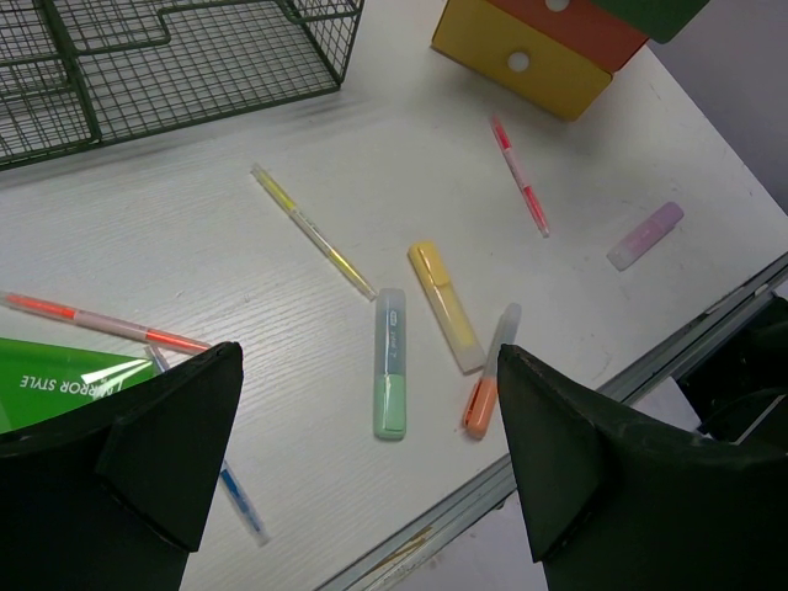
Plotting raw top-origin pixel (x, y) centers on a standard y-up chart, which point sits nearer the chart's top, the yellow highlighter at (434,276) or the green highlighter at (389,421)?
the green highlighter
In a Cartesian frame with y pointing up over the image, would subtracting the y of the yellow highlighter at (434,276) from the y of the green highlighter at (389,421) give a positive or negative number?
negative
